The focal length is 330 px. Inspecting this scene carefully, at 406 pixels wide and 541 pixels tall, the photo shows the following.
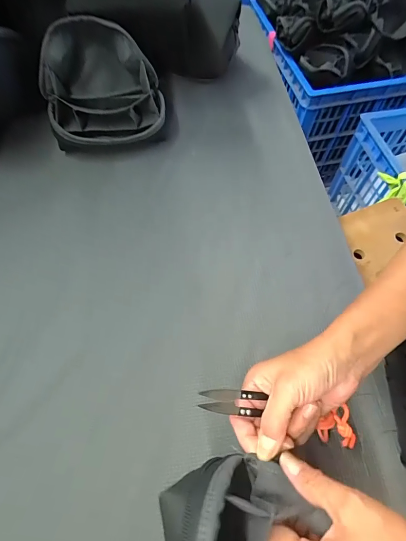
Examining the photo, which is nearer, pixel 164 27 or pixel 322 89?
pixel 164 27

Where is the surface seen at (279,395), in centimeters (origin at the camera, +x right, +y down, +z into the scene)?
(5.8, 9.5, 25.1)

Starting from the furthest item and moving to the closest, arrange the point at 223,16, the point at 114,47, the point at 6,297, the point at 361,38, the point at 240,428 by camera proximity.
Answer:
the point at 361,38 > the point at 223,16 > the point at 114,47 > the point at 6,297 > the point at 240,428

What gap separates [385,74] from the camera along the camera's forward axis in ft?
3.433

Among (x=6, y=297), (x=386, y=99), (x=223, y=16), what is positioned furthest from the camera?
(x=386, y=99)

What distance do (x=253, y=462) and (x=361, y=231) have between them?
0.625m

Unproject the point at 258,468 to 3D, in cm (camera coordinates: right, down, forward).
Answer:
(4.0, 14.4, 24.1)

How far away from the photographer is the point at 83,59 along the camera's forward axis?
51.0cm

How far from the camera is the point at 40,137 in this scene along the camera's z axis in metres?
0.549

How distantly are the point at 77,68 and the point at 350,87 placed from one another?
90.4 cm

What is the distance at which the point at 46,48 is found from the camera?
0.456 metres

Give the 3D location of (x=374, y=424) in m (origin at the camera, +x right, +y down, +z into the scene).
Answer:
(0.174, 0.157, 0.338)

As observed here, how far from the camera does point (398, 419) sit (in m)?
0.316

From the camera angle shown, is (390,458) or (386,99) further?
(386,99)

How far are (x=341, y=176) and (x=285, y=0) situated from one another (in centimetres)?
64.2

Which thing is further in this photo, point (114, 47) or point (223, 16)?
point (223, 16)

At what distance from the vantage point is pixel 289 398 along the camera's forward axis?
0.812 feet

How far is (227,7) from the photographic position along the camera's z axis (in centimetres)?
55.7

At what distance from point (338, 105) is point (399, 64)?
0.661 ft

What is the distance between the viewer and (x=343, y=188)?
48.13 inches

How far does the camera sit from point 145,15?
504 millimetres

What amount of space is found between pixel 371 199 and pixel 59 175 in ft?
3.132

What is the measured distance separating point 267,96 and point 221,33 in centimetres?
16.4
